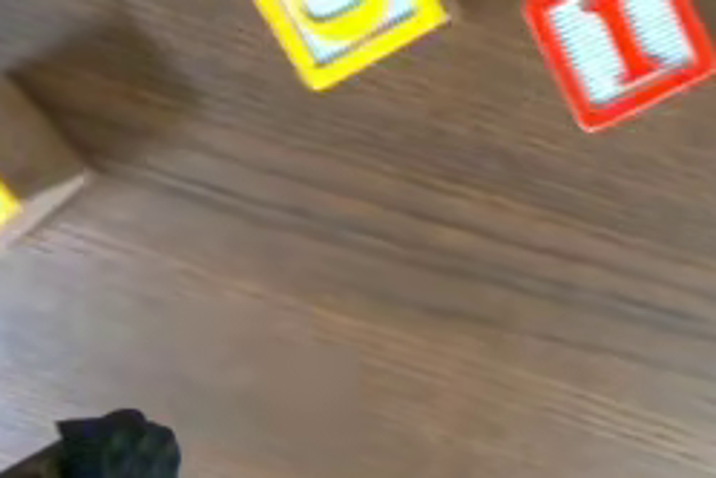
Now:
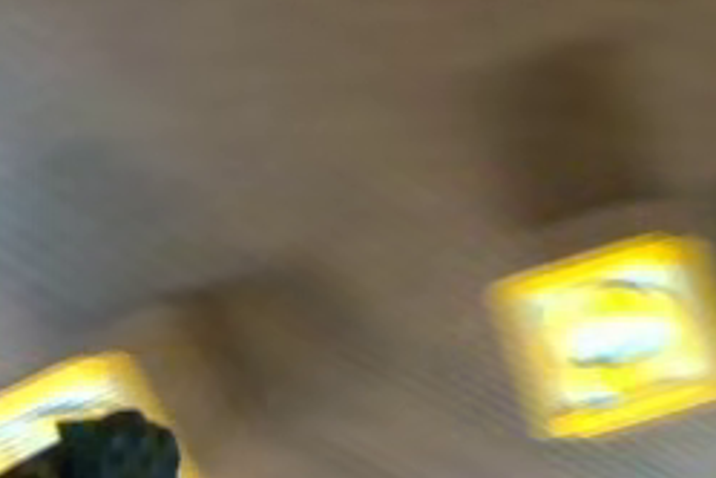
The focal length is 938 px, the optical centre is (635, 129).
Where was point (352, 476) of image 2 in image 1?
[200, 200]
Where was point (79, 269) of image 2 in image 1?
out of view
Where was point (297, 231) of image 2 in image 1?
out of view
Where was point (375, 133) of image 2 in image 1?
out of view
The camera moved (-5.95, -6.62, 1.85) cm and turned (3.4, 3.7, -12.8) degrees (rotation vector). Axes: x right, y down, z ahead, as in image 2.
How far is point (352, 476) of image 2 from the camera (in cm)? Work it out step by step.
Match in image 1: (200, 200)
Lens distortion: small
With the camera's turn undone = (200, 200) rotated by (-3.4, -3.7, 12.8) degrees = (111, 150)
Disparity in y = 150 - 476 = -326 px
Pixels from centre = 150 - 129 = 21 px
Depth = (focal length · move down - pixels from centre · move ahead) / disparity = (938 · (-6.62) - 21 · 1.85) / (-326) = (-6209.56 - 38.85) / (-326) = -6248.41 / (-326) = 19.2 cm
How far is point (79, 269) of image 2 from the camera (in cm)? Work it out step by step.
Match in image 1: out of view, so can't triangulate
Depth by eye ≈ 18.0 cm
